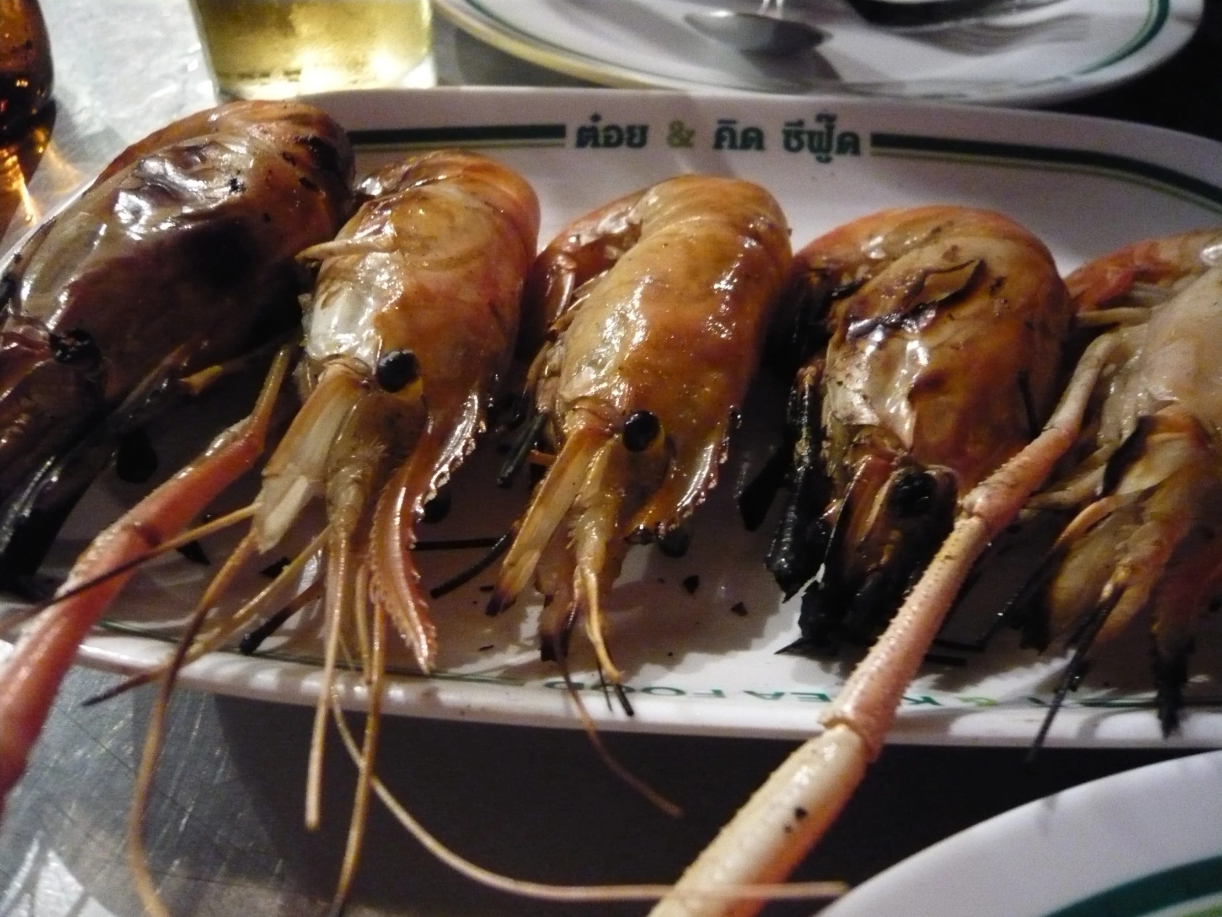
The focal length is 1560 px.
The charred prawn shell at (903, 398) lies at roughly 35 cm from the camera.
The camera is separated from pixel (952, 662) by 34 cm.
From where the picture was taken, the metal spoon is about 54 cm away.
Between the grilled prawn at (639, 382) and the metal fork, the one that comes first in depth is the grilled prawn.
